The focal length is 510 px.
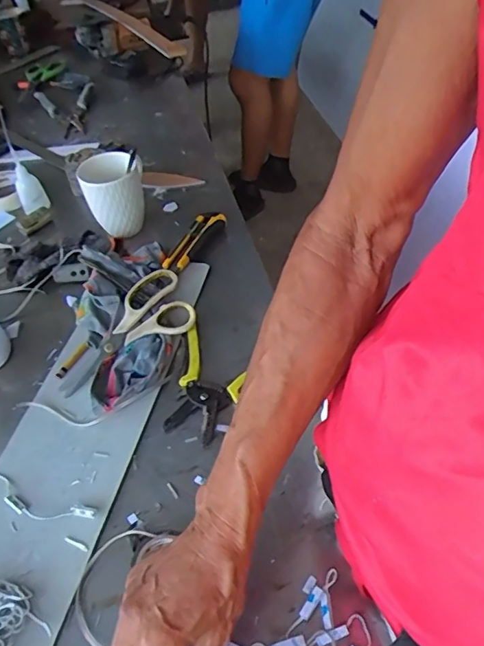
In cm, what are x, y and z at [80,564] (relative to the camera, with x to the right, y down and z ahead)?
(-14.3, 21.3, 45.0)

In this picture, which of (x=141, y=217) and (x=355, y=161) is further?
(x=141, y=217)

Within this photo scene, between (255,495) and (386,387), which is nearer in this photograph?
(386,387)

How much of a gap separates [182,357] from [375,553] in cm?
35.4

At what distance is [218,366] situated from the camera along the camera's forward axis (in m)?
0.587

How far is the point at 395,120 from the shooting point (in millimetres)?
288

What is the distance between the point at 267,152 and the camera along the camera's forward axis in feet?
6.736

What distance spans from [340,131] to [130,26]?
4.227 feet

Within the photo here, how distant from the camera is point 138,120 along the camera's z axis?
3.416 feet

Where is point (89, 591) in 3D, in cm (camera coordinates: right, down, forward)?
(-13.1, 23.0, 43.6)

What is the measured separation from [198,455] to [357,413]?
0.801 feet

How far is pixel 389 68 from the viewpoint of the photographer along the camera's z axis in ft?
0.911

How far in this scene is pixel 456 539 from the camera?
0.806ft

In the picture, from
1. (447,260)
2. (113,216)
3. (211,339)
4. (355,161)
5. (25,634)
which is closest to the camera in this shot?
(447,260)

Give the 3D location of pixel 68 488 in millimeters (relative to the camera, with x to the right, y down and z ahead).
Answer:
(-170, 162, 502)

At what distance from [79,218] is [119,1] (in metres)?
1.049

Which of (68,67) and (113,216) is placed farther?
(68,67)

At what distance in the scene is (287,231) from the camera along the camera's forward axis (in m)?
2.122

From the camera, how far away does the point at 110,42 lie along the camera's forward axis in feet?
4.104

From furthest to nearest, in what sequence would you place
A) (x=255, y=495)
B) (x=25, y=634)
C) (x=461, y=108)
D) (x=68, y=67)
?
(x=68, y=67)
(x=25, y=634)
(x=255, y=495)
(x=461, y=108)

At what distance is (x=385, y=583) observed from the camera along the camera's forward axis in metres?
0.305

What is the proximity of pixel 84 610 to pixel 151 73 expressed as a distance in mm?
1135

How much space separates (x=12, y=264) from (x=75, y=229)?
15.1cm
